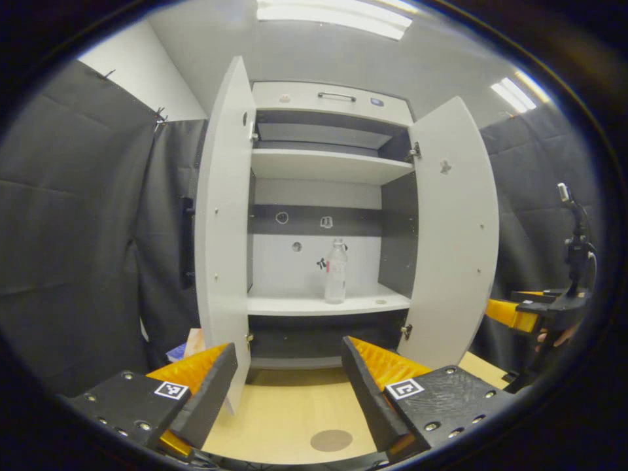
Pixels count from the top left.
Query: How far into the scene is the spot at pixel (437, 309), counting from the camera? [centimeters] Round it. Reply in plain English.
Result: The spot at pixel (437, 309) is at a depth of 46 cm.
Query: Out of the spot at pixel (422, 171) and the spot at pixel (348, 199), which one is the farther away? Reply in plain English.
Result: For the spot at pixel (422, 171) versus the spot at pixel (348, 199), the deeper object is the spot at pixel (348, 199).
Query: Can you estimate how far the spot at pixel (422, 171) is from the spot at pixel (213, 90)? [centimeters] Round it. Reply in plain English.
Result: The direct distance between the spot at pixel (213, 90) and the spot at pixel (422, 171) works out to 223 cm.
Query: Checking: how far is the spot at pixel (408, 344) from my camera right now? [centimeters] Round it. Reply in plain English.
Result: The depth at the spot at pixel (408, 344) is 54 cm.
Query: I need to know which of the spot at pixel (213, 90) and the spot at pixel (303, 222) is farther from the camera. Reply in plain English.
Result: Comparing how far the spot at pixel (213, 90) and the spot at pixel (303, 222) are from the camera, the farther is the spot at pixel (213, 90).
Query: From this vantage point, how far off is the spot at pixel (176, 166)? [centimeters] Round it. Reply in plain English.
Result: From the lens, the spot at pixel (176, 166) is about 87 cm away.
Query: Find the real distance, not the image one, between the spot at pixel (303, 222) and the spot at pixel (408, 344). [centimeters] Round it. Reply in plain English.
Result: A straight line from the spot at pixel (303, 222) to the spot at pixel (408, 344) would be 63 cm long.
